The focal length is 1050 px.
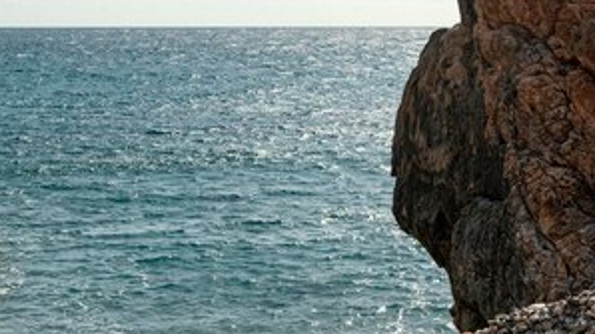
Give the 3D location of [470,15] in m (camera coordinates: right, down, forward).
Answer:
(4.79, -4.22, 29.53)

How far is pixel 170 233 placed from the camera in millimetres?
52437

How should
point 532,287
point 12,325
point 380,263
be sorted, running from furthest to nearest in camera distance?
point 380,263 > point 12,325 > point 532,287

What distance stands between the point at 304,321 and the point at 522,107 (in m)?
15.7

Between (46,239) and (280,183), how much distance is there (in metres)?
21.8

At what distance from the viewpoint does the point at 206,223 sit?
181 feet

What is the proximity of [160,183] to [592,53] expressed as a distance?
145 ft

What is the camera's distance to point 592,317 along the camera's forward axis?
652 inches

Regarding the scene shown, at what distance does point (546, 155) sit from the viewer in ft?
82.8

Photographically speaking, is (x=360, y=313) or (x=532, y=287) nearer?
(x=532, y=287)

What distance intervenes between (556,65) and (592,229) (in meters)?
4.51

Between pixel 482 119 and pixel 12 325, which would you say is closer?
pixel 482 119

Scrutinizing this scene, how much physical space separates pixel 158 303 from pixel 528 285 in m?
19.3

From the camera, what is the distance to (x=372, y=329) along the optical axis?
38.5 metres

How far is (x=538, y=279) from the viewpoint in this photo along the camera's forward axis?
945 inches

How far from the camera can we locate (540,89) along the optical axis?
25.8 meters

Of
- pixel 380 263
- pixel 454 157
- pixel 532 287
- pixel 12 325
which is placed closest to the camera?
pixel 532 287

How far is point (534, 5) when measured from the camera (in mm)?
27354

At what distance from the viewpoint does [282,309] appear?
40313 mm

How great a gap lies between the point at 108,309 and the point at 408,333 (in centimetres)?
1107

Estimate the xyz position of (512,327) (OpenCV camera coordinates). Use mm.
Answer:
(3416, 2545, 17219)

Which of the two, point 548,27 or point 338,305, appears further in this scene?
point 338,305

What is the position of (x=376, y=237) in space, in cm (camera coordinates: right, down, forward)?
(395, 351, 5378)
